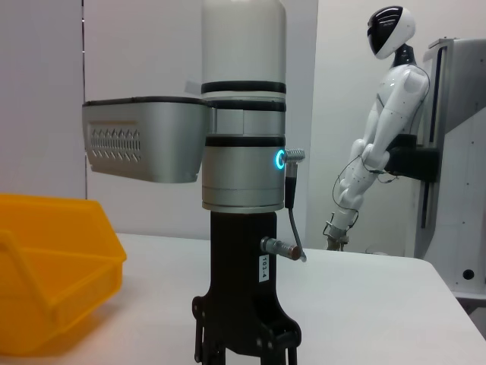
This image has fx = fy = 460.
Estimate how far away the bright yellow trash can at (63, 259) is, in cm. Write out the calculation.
Actual span ≈ 16.5 cm
Endpoints: (63, 198), (63, 349)
Span in the image = 349 − 198 = 151 px
Depth = focal length × actual span ÷ span in the image = 460 × 16.5 ÷ 151 = 50.3 cm
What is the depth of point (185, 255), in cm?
73.0
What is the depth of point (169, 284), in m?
0.608
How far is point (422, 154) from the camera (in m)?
1.888
